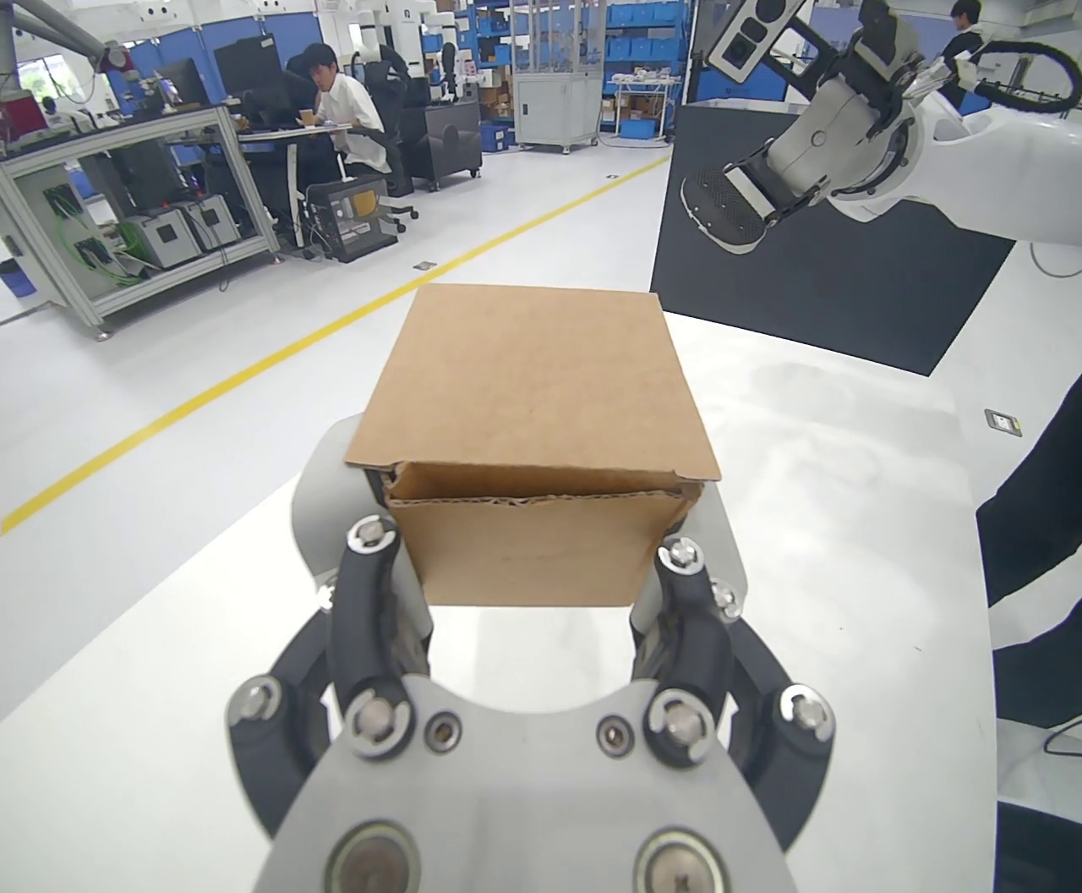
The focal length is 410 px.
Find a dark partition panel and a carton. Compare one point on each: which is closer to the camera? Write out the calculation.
Dark partition panel: pixel (811, 279), depth ≈ 93.9 cm
Carton: pixel (532, 424), depth ≈ 9.8 cm
Depths: 9.8 < 93.9
Closer: carton
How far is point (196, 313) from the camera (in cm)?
220.3
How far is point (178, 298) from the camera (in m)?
2.381
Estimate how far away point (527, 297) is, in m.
0.136
